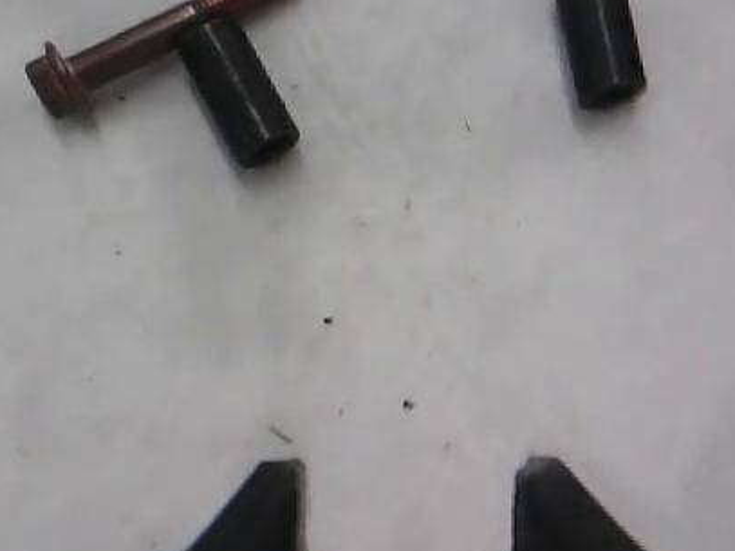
Along the viewing direction, how far away is the surface at (120,9)? Give it in centimetres. Just the number.
Answer: 24.3
How far from the surface at (466,42) is the surface at (120,9)? Give it in centimetres. Just the number.
Answer: 9.4
Give me the range from the camera to the surface at (466,42). Give it in centimetres. Just the number.
Answer: 24.0
